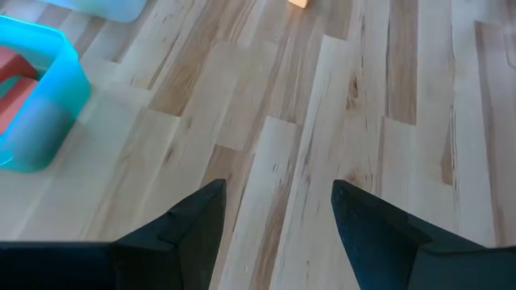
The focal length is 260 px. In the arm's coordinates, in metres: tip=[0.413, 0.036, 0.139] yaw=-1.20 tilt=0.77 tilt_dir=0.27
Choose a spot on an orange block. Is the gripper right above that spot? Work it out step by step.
Orange block: at (13, 100)
Where the gripper would land: (255, 232)
Offset right in the picture ≈ -0.238 m
Offset up in the picture ≈ 0.117 m
Picture right, in the arm's axes = (cos(yaw), sin(yaw)) = (cos(-1.20), sin(-1.20)) = (0.362, -0.932)
Picture up, in the arm's axes = (-sin(yaw), cos(yaw)) = (0.932, 0.362)
Move = offset right * picture right + offset up * picture up = -0.238 * (0.362, -0.932) + 0.117 * (0.932, 0.362) = (0.023, 0.264) m
Target = tip + move = (0.413, 0.036) + (0.023, 0.264) = (0.436, 0.300) m
Length of the move = sqrt(0.023^2 + 0.264^2) = 0.265 m
Lined up (within 0.02 m)? 0.265 >= 0.02, so no
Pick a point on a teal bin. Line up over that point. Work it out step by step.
Teal bin: at (33, 137)
Where the gripper would land: (255, 232)
Offset right in the picture ≈ -0.191 m
Offset up in the picture ≈ 0.069 m
Picture right, in the arm's axes = (cos(yaw), sin(yaw)) = (cos(-1.20), sin(-1.20)) = (0.362, -0.932)
Picture up, in the arm's axes = (-sin(yaw), cos(yaw)) = (0.932, 0.362)
Move = offset right * picture right + offset up * picture up = -0.191 * (0.362, -0.932) + 0.069 * (0.932, 0.362) = (-0.005, 0.203) m
Target = tip + move = (0.413, 0.036) + (-0.005, 0.203) = (0.408, 0.239) m
Length of the move = sqrt((-0.005)^2 + 0.203^2) = 0.203 m
Lined up to begin with (within 0.02 m)? 0.203 >= 0.02, so no
